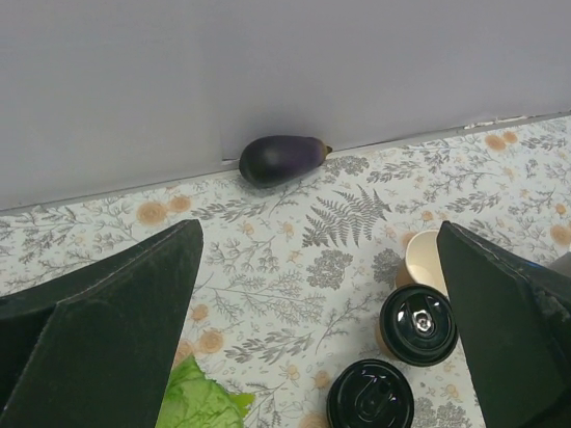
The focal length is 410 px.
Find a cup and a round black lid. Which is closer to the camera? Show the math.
Cup: at (420, 267), depth ≈ 52.4 cm
Round black lid: at (370, 396), depth ≈ 45.2 cm
Compare the depths: 45.2 < 52.4
Answer: round black lid
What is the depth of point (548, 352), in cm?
7.8
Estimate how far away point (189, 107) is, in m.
0.527
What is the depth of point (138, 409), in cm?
10.2
